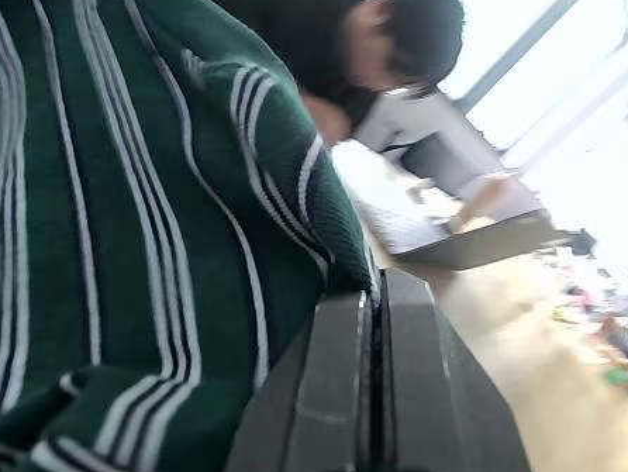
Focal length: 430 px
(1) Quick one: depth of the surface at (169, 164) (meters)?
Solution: 0.114
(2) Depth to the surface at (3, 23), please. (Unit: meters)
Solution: 0.153
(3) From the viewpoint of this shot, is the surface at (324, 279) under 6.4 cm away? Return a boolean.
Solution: false
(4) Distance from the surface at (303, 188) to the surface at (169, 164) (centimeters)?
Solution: 4.2
